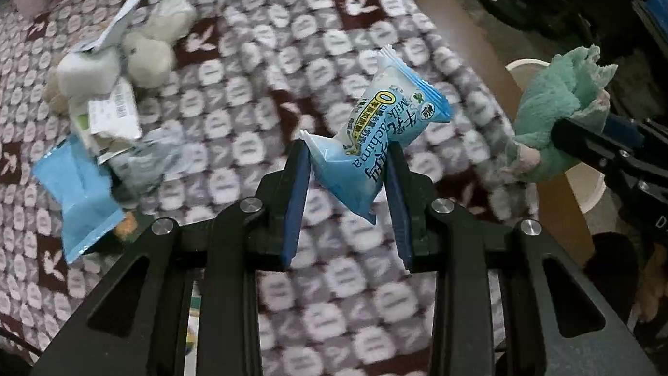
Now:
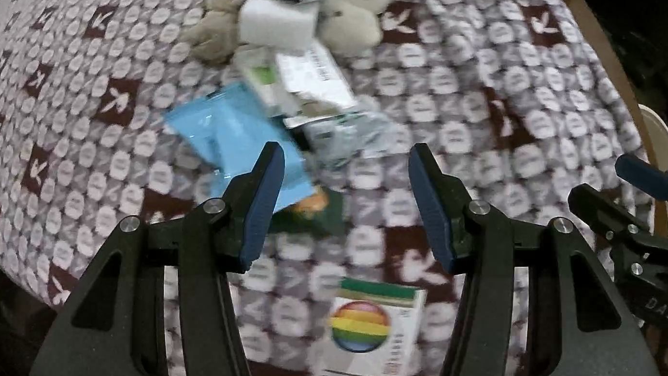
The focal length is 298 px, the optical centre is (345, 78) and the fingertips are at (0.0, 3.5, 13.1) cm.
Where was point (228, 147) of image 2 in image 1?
[66, 189]
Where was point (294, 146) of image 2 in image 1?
[108, 180]
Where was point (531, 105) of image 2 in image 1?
[334, 98]
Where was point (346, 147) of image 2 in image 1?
[145, 174]
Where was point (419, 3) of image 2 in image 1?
[221, 17]
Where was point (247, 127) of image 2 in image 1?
[79, 169]
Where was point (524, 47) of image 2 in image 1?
[330, 35]
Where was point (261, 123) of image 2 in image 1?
[87, 164]
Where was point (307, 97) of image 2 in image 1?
[105, 136]
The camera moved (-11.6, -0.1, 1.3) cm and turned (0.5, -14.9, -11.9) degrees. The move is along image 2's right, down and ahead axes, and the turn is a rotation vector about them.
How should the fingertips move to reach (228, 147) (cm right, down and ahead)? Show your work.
Same point in image 1: (66, 189)
Lens distortion: too large to triangulate
Depth ≈ 18.5 cm
Right of the camera ≈ -7.8 cm
Down from the camera ≈ 4.6 cm
Offset = (right, down, depth) - fingertips = (-7.8, 4.6, 18.5) - (0.0, 3.5, 13.1) = (-7.8, 1.1, 5.4) cm
Between the fingers? no
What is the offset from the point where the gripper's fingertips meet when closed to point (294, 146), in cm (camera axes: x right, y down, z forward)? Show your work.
Same point in image 1: (108, 180)
Lens distortion: too large to triangulate
Depth ≈ 20.2 cm
Right of the camera = (x - centre x) * depth / focal length = (294 - 345) * 20.2 / 298 = -3.5 cm
Down from the camera = (y - centre y) * depth / focal length = (146 - 78) * 20.2 / 298 = 4.6 cm
Offset = (right, down, depth) - fingertips = (-3.5, 4.6, 20.2) - (0.0, 3.5, 13.1) = (-3.5, 1.1, 7.1) cm
Between the fingers? no
